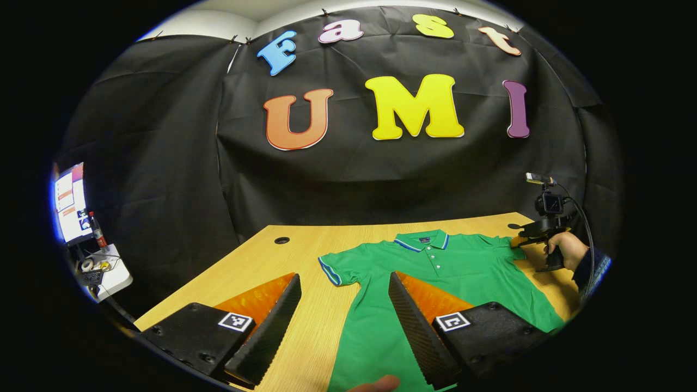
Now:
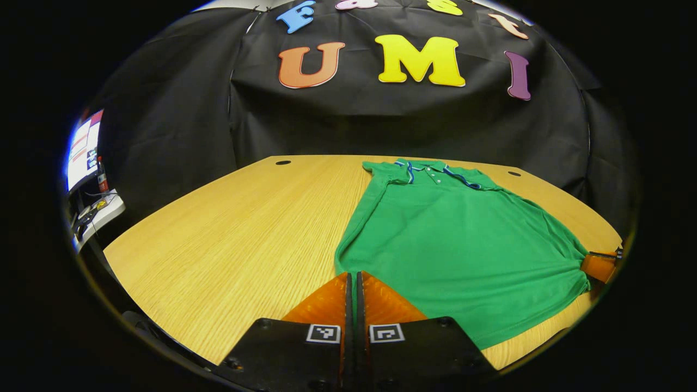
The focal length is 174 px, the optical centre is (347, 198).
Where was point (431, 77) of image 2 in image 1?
[428, 129]
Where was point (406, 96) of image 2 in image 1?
[403, 154]
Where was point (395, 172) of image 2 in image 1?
[394, 258]
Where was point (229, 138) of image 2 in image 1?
[224, 201]
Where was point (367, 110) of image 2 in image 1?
[363, 176]
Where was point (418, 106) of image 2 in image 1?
[417, 166]
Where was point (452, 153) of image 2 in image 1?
[453, 210]
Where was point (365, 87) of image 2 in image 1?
[359, 147]
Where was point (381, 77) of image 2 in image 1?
[375, 134]
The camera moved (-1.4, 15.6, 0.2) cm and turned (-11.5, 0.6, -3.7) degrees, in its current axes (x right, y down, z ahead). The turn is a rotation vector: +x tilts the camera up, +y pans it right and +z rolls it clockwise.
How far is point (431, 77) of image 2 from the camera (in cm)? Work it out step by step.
Same point in image 1: (428, 129)
Lens distortion: too large to triangulate
Depth by eye: about 43.0 cm
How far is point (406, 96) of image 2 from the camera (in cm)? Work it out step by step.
Same point in image 1: (403, 154)
Lens distortion: too large to triangulate
Depth by eye: about 48.5 cm
